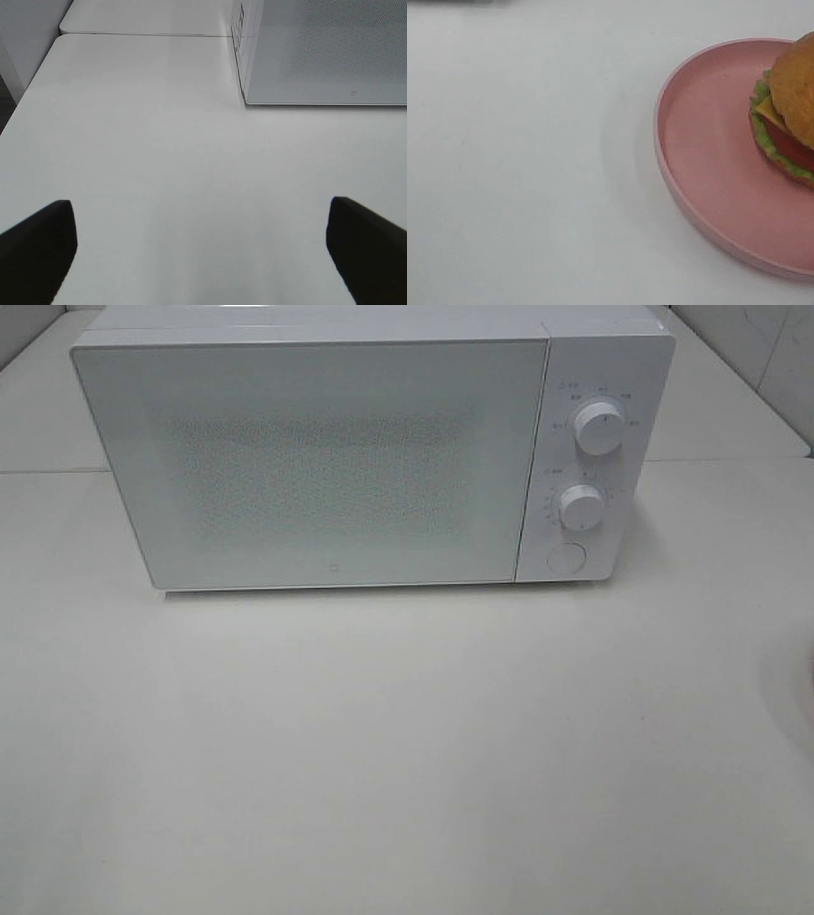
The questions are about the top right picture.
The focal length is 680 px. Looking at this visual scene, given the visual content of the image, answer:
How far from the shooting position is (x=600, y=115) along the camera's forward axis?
39.5 centimetres

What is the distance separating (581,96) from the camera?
404 mm

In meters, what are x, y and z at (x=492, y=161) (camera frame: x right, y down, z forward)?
(-0.064, 0.005, 0.372)

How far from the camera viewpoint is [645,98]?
0.41 meters

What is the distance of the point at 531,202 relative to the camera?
35.6cm

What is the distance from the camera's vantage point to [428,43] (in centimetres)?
42.9

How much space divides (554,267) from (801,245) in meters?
0.12

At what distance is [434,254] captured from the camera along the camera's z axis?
33.5cm

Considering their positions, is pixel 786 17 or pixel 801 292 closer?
pixel 801 292

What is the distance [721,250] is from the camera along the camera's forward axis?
0.34 metres

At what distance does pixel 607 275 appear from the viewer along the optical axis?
330 mm

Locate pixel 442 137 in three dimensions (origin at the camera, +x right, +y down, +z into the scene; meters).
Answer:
(-0.094, -0.008, 0.382)

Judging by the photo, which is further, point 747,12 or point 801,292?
point 747,12

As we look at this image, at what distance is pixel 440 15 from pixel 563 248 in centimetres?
19.5

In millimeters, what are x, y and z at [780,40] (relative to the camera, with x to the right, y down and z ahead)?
(102, -67, 408)

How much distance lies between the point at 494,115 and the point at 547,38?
72 mm

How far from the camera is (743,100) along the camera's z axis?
1.318 ft

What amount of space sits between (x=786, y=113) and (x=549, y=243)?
5.39 inches

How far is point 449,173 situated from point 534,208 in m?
0.05

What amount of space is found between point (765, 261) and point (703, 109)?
0.362 feet
